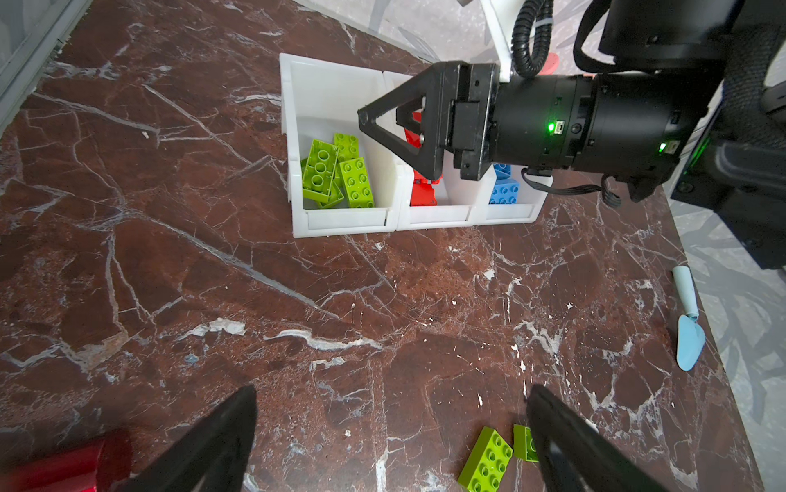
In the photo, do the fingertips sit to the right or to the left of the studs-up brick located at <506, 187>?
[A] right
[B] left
B
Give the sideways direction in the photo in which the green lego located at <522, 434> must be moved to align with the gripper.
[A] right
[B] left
B
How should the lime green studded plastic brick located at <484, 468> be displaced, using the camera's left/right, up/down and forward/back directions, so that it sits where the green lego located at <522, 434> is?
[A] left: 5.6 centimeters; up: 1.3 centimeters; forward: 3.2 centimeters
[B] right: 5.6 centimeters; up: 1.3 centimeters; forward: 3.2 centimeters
B
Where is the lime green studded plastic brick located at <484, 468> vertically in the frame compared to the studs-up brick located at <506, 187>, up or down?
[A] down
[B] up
A
